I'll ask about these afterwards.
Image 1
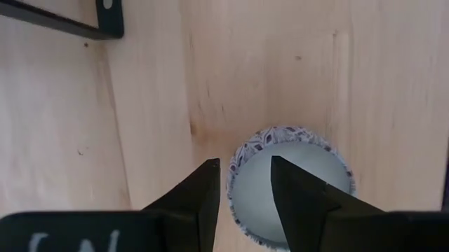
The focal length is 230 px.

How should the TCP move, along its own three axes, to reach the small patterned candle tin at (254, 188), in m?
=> right: 0.004 meters, down: 0.012 meters and forward: 0.001 meters
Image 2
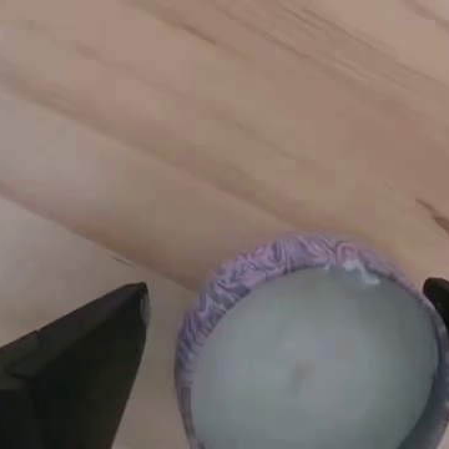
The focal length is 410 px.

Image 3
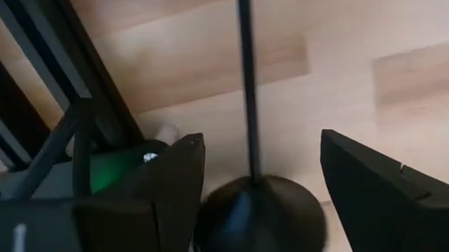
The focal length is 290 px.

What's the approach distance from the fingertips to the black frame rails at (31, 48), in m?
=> 0.032 meters
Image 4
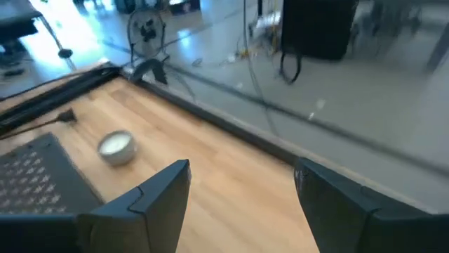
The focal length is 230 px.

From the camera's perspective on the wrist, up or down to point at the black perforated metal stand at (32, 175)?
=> down
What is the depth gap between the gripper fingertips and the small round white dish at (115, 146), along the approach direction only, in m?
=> 0.261 meters
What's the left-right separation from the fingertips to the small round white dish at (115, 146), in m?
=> left: 0.198 meters
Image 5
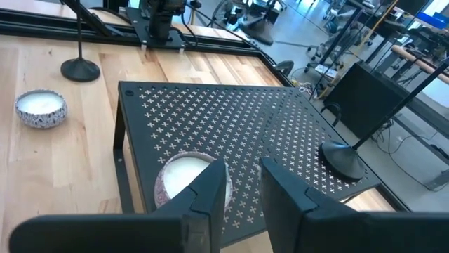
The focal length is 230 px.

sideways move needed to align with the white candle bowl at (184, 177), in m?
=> left: 0.042 meters
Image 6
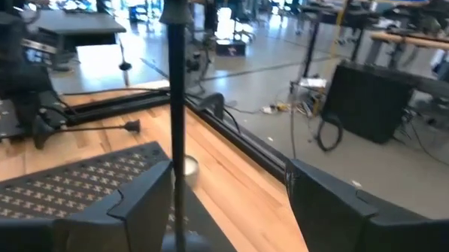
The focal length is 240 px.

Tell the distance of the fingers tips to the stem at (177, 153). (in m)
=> 0.026 meters
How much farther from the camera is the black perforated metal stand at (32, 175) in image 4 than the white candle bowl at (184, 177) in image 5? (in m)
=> 0.032 meters
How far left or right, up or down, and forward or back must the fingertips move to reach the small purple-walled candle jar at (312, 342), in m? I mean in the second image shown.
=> right: 0.003 meters, down: 0.003 meters and back: 0.016 meters
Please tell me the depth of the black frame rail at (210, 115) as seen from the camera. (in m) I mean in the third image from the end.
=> 0.458 meters
